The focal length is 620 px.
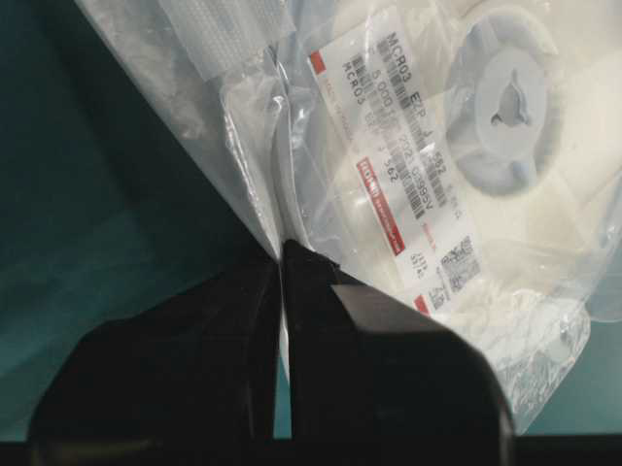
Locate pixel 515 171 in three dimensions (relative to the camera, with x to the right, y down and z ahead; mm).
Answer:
(68, -18, 195)

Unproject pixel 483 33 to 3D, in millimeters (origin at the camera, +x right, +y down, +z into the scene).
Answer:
(54, -58, 182)

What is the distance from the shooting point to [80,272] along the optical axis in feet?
0.41

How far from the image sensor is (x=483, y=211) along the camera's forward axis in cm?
19.2

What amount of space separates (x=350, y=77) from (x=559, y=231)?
0.336 feet

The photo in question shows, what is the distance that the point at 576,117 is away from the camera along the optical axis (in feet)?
0.69

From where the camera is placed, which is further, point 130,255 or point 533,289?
point 533,289

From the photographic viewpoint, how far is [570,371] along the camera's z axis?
0.27m

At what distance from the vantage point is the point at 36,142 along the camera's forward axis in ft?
0.38

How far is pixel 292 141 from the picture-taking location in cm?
15.9

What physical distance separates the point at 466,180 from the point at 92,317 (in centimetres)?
11.5

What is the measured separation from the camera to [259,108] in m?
0.15

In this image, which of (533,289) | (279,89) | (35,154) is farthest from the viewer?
(533,289)

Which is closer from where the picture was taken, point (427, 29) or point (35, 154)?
point (35, 154)

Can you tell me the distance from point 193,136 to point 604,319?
0.695 feet

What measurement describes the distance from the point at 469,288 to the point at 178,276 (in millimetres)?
98

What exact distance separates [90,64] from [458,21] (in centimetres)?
10.5

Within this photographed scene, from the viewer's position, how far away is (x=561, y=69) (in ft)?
0.66

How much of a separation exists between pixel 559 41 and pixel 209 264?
0.13m

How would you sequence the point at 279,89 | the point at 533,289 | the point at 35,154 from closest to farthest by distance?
1. the point at 35,154
2. the point at 279,89
3. the point at 533,289

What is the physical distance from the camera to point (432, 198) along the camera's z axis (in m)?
0.18

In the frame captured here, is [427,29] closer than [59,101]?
No

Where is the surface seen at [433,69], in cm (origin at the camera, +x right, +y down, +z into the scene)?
(3.8, -4.5, 17.5)
